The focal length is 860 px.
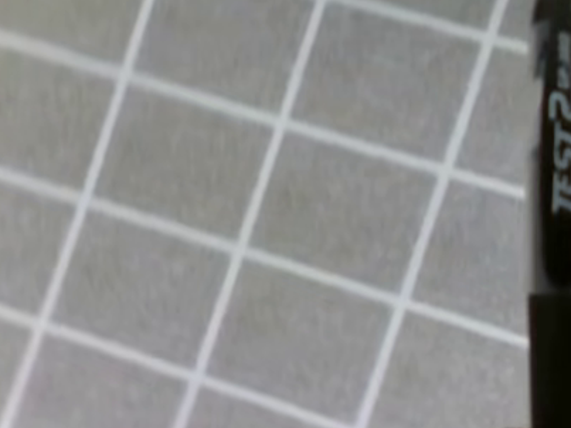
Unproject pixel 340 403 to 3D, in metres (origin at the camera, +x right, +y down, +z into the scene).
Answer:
(0.019, 0.064, 0.289)

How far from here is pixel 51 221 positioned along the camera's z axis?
0.297 meters

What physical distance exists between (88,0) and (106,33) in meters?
0.014

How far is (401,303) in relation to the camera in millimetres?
294

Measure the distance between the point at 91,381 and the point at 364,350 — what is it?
0.094 m

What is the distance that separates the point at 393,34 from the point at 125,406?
15.9cm

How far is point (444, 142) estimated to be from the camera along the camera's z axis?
0.303 metres

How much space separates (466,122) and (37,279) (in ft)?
0.518

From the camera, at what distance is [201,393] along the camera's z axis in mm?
289

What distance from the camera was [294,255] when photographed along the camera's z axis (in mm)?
296

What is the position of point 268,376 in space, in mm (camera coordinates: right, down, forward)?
(-6, 55, 290)

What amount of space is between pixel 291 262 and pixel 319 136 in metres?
0.045

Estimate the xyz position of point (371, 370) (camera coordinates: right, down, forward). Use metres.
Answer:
(0.029, 0.053, 0.291)

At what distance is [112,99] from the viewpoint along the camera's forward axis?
30.3cm

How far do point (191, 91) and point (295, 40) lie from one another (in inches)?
1.59

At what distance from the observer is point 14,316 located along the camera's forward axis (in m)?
0.292

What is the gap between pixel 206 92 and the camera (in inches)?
11.99

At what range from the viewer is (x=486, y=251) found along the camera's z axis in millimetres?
297
